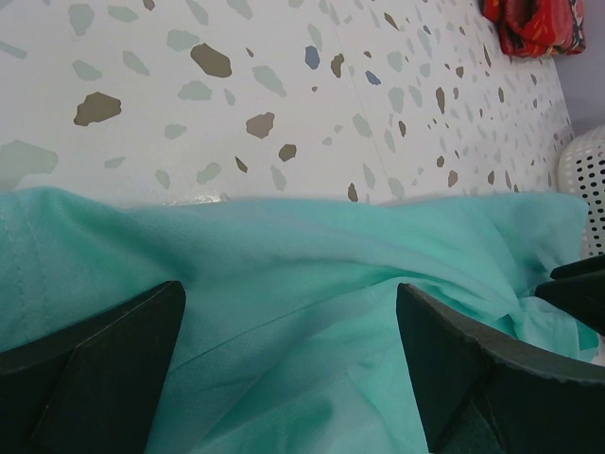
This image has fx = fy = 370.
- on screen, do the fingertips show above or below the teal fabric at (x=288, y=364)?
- The fingertips appear above the teal fabric at (x=288, y=364) in the 2D image.
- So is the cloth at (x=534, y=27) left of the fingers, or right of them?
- The cloth at (x=534, y=27)? right.
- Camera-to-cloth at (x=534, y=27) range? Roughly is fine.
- Looks like 16 inches.
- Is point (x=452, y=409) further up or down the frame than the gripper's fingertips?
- In the frame, point (x=452, y=409) appears further down.
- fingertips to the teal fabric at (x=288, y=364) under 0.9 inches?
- No
